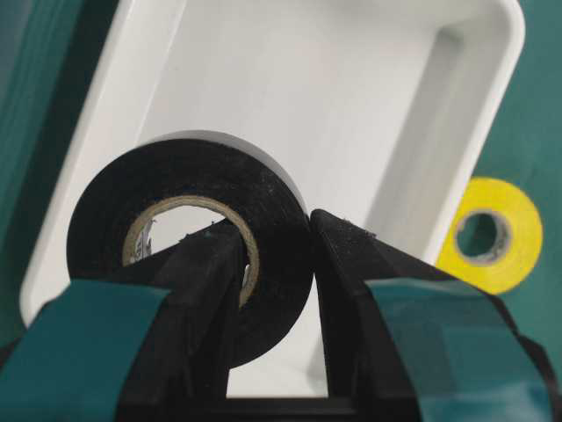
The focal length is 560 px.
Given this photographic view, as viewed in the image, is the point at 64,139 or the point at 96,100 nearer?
the point at 96,100

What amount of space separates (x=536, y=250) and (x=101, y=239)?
29.8cm

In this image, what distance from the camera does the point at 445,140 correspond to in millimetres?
350

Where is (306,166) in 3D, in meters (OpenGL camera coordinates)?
(0.022, 0.026, -0.370)

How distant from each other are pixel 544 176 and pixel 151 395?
359mm

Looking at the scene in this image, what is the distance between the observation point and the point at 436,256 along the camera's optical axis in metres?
0.334

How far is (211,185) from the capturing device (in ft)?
0.474

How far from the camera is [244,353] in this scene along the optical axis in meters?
0.155

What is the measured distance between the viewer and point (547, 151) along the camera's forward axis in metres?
0.367

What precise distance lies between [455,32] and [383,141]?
0.271 feet

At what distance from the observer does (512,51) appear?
322 millimetres

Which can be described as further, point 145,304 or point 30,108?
point 30,108

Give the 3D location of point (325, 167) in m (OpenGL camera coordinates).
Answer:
(0.034, 0.026, -0.370)

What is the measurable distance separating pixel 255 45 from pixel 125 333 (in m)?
0.304

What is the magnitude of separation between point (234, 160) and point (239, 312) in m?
0.042

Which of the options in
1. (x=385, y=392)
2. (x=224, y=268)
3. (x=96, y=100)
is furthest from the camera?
(x=96, y=100)

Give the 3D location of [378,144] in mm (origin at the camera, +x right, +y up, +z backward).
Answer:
(70, 40, -368)

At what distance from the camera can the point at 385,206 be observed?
372 mm

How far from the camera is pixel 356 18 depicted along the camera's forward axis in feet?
1.185

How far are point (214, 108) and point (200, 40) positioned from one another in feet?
0.148

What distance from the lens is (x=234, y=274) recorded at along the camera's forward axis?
14.8cm

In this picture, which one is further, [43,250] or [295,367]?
[295,367]

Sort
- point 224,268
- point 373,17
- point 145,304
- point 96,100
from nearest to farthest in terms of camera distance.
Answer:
point 145,304 → point 224,268 → point 96,100 → point 373,17
